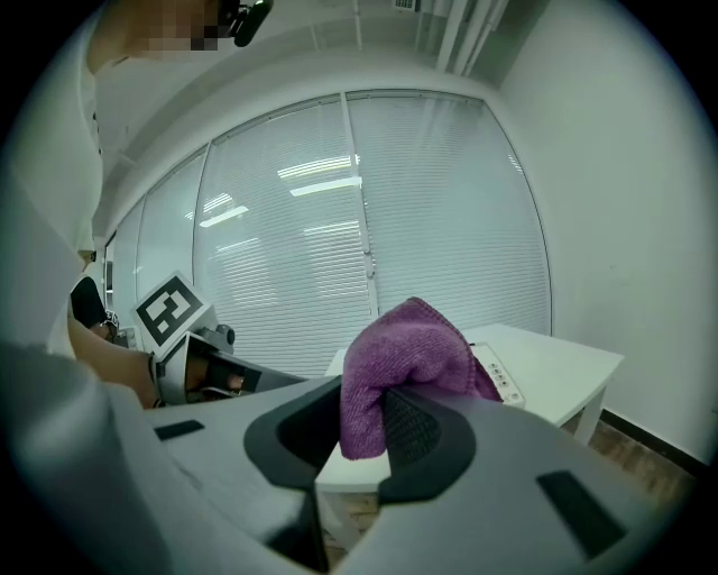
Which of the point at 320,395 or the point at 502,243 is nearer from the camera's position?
the point at 320,395

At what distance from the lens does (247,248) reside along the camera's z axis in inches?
32.06

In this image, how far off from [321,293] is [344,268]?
6.38 inches

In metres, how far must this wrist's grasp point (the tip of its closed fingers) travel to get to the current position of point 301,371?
0.841

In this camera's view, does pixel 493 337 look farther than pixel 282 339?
No

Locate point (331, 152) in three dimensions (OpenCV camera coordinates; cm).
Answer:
(-15.6, -75.9, 78.6)

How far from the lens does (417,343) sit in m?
0.084

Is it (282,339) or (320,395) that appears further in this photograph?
(282,339)

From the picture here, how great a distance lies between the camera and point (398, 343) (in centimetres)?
8.5

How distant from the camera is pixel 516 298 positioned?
2.429 feet

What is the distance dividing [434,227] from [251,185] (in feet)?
3.463

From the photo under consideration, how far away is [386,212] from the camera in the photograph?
0.777m

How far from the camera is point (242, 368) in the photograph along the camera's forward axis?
10.8 cm

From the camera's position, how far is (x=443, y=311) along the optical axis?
0.767 m

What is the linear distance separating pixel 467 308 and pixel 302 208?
97.5 cm

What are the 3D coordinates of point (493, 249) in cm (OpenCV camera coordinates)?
(70.4, -20.5, 74.7)

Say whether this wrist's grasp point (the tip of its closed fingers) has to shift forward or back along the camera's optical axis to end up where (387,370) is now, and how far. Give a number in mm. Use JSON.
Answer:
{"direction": "back", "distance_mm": 25}

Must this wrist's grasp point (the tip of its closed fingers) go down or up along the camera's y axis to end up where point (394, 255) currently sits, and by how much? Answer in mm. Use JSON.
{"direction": "up", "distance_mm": 209}

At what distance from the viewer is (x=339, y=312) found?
2.580 ft

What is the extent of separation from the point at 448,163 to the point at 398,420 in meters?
1.130

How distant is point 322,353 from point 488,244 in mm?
1021

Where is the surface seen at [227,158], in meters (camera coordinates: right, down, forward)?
(-0.930, -0.912, 0.829)

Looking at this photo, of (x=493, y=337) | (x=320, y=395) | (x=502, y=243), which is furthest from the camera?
(x=502, y=243)

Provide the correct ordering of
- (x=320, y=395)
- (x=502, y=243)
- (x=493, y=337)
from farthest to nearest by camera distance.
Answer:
(x=502, y=243) > (x=493, y=337) > (x=320, y=395)

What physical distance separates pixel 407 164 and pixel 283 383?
1034 mm

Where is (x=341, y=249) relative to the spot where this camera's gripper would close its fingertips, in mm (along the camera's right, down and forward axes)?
(-78, -236, 677)

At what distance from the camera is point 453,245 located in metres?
0.760
